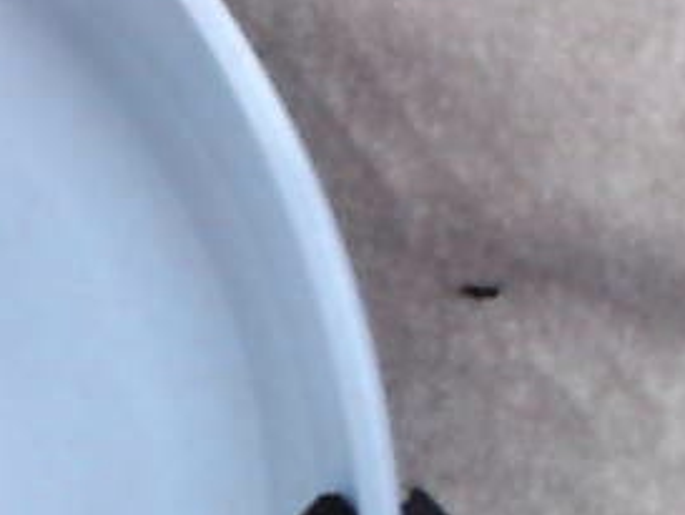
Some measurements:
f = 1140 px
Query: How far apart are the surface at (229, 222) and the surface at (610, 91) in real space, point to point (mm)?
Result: Approximately 54 millimetres.
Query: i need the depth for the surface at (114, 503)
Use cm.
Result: Approximately 16.0 centimetres.
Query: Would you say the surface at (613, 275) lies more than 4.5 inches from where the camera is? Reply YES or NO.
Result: YES.
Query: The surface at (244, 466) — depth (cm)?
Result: Approximately 15.1 centimetres.
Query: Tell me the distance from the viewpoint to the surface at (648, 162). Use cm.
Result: Approximately 15.3 centimetres.
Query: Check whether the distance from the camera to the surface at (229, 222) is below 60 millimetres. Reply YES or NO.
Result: NO.
